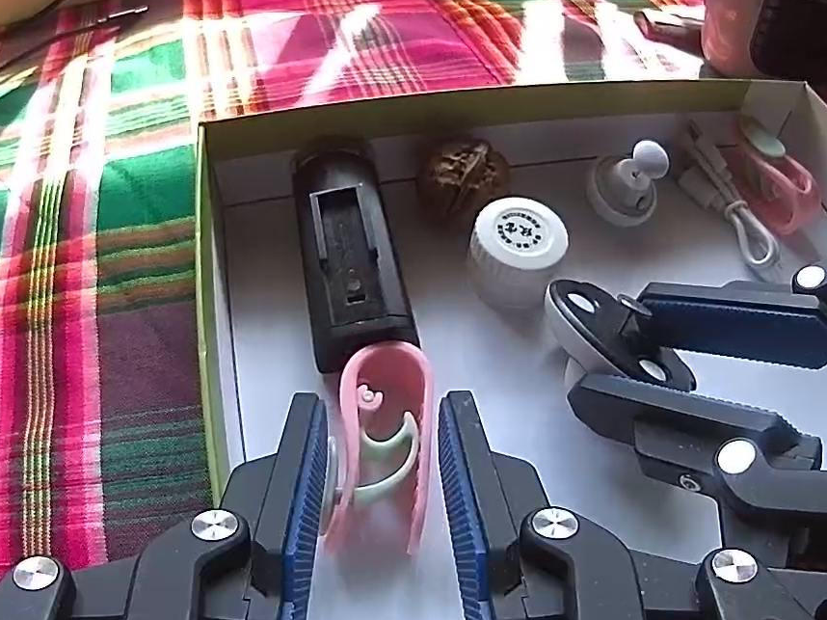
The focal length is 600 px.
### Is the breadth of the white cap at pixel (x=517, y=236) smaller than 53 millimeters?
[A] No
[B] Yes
B

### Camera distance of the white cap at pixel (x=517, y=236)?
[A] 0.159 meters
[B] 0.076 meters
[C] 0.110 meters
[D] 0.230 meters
A

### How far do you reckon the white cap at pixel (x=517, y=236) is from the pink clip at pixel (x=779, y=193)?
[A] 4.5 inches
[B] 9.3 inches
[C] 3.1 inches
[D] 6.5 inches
A

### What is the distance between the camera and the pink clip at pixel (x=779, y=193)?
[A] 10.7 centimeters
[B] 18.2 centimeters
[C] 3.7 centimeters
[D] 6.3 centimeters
B

